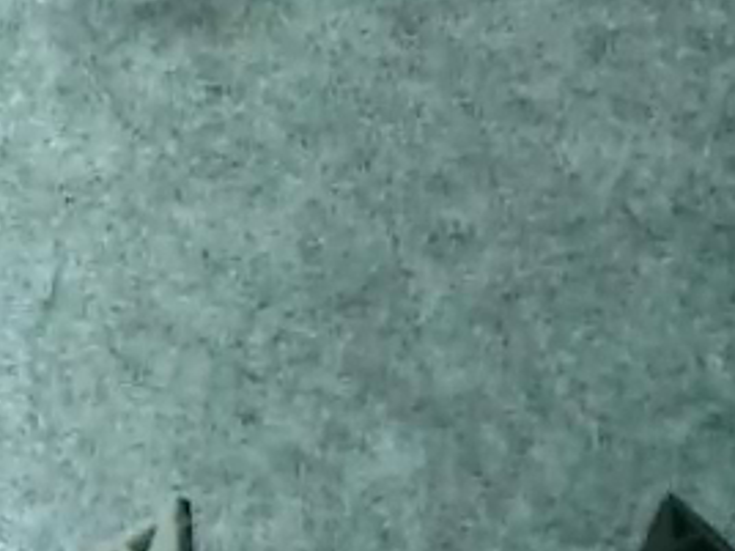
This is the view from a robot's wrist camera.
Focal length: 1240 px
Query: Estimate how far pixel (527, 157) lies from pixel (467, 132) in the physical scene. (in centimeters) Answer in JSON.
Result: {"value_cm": 1.2}
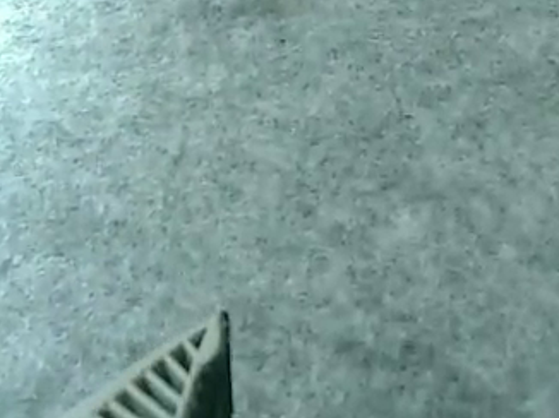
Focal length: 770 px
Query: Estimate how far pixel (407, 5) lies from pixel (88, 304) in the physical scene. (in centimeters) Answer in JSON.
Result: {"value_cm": 12.3}
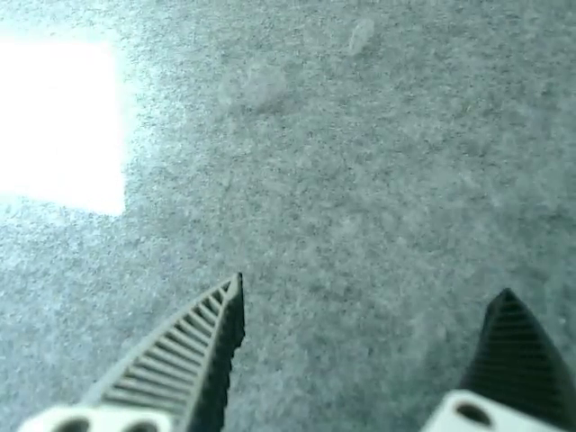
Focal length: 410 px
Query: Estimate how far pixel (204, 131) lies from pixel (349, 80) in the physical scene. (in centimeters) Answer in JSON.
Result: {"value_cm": 9.0}
